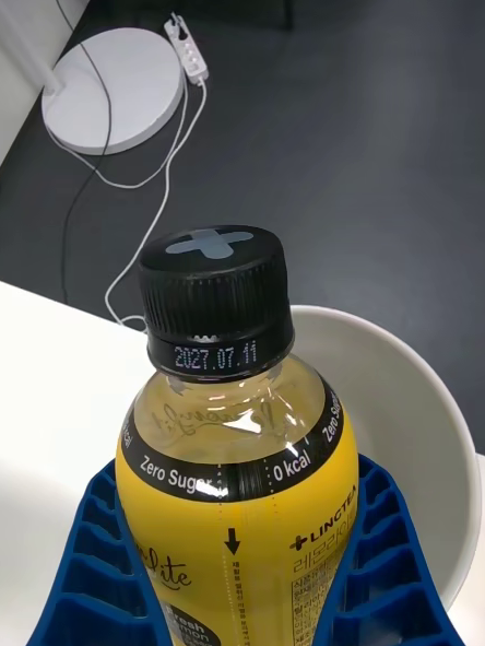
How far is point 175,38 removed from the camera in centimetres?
167.1

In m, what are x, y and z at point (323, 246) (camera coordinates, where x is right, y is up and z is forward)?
(0.248, 0.233, 1.313)

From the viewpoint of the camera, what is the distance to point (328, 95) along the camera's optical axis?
1500 millimetres

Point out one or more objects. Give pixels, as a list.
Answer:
- black ribbed cap (215, 285)

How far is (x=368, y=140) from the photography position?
1.409m

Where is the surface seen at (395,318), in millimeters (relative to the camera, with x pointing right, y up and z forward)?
(430, 12, 1203)

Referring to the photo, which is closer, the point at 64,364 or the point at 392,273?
the point at 64,364

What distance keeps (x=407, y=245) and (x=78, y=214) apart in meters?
1.116

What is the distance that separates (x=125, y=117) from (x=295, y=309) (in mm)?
1568

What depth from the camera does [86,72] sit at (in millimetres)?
1695

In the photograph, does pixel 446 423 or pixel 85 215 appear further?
pixel 85 215

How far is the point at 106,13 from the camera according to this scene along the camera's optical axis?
6.103 feet

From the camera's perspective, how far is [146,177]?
1.523m

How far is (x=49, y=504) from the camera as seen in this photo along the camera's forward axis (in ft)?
1.652

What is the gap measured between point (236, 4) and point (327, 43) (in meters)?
0.451

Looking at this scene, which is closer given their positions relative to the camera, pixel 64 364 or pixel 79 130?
pixel 64 364

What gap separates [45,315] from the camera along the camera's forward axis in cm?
58.0

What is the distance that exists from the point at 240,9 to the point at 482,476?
6.343 feet
